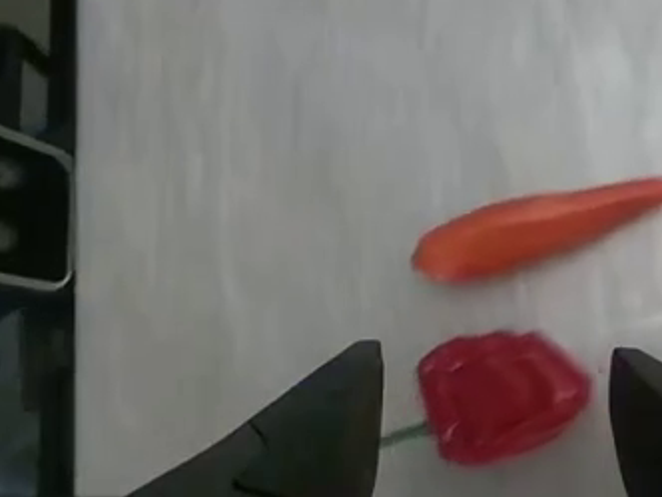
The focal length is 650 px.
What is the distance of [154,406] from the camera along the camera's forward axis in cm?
18.3

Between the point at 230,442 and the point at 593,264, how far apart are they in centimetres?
10.0

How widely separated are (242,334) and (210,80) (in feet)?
0.252

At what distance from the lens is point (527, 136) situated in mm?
154

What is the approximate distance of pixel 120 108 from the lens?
212 millimetres

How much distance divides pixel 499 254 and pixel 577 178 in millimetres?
27

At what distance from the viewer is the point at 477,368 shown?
5.05 inches

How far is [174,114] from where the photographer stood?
0.665 ft

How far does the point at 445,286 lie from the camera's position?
155 mm

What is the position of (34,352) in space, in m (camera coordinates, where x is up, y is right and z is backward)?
(-0.031, -0.085, -0.206)

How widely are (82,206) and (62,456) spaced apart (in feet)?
0.236

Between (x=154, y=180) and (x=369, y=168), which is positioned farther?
(x=154, y=180)

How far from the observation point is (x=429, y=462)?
5.79 inches

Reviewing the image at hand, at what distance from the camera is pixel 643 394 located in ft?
0.276

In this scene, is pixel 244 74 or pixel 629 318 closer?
pixel 629 318

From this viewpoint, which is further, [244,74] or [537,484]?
[244,74]

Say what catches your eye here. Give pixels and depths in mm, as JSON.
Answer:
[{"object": "orange chili", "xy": [543, 226], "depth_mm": 137}]

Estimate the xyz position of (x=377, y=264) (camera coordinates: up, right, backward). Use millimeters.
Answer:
(-4, 12, -164)
